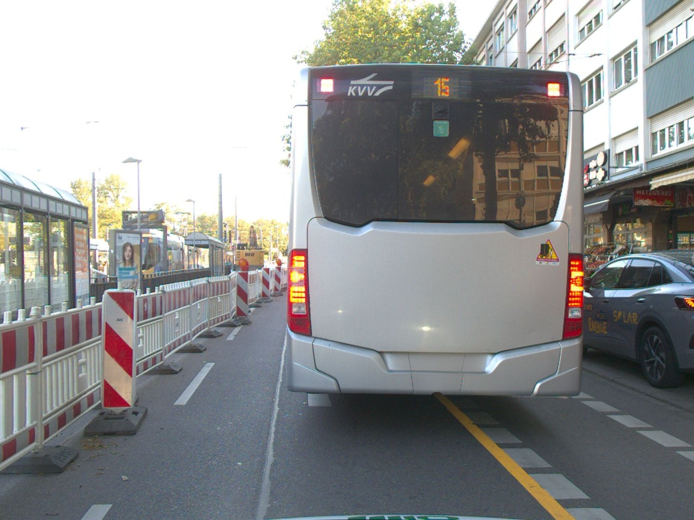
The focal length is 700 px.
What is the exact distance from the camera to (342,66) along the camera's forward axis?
587 cm

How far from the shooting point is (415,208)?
18.7 feet

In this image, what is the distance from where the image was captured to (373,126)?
226 inches

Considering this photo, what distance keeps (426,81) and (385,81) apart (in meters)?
0.34

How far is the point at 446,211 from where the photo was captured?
5.69 m

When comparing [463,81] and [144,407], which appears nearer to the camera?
[463,81]

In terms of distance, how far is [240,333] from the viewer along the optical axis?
1441cm

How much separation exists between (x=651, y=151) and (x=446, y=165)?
18.8 m

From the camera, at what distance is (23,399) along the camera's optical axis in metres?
4.85

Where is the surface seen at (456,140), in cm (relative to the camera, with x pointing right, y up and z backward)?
(89, 93, -566)

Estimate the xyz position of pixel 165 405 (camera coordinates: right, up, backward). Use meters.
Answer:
(-1.88, -1.44, -7.31)

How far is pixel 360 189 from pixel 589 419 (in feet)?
8.66

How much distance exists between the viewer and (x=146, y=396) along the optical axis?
778cm

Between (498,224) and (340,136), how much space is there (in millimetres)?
1459

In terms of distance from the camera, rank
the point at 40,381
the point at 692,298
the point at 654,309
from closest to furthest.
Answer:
the point at 40,381, the point at 692,298, the point at 654,309

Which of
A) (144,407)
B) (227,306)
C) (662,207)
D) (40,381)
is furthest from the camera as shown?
(662,207)

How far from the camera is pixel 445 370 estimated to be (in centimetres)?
569

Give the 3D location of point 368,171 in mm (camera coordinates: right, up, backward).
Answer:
(181, 688, -5713)

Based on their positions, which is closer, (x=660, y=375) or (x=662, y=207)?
(x=660, y=375)

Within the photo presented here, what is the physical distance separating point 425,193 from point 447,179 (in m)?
0.23

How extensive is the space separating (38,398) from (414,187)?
10.5 feet

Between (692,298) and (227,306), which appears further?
(227,306)

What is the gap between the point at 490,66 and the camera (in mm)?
5769
